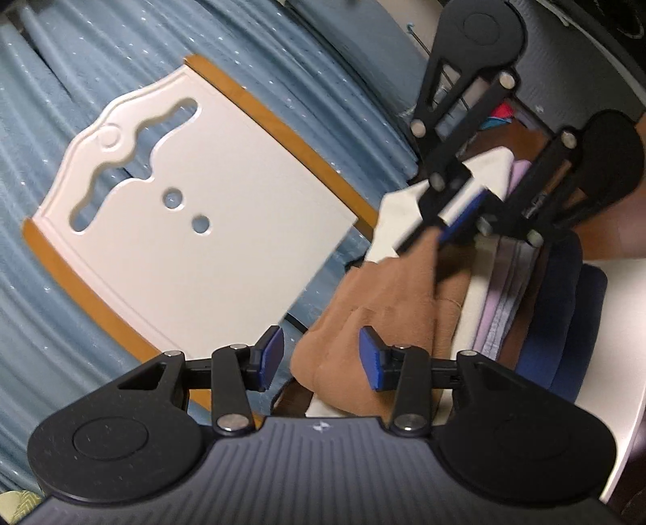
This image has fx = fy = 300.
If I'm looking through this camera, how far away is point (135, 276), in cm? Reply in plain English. Point (135, 276) is at a depth of 32.9 cm.
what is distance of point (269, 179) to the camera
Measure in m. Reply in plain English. Point (269, 179) sits 0.406 m from the camera.
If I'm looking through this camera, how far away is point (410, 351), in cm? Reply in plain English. The estimated depth of point (410, 351) from the camera is 10.3 cm.
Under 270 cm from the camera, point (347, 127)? yes
